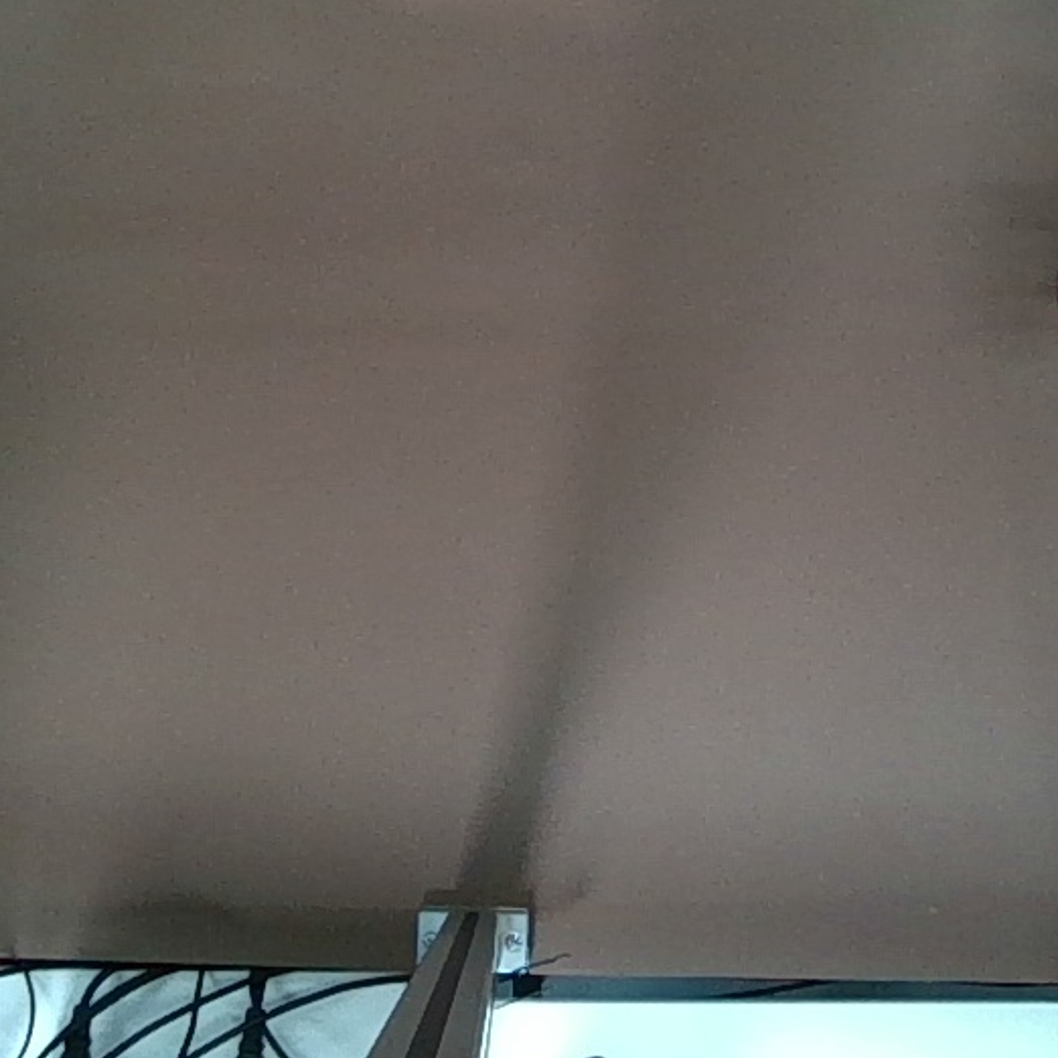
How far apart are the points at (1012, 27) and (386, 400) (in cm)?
65.9
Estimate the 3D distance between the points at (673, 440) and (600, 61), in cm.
35.5
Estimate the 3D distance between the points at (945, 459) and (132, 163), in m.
0.735
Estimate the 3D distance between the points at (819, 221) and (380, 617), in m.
0.501
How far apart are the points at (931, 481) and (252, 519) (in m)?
0.547
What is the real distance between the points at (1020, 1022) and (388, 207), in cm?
79.2
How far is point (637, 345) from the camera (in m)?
1.104
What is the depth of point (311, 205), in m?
1.144
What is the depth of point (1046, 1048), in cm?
94.6
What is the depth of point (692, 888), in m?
0.973
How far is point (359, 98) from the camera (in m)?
1.178
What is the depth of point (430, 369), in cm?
109.8
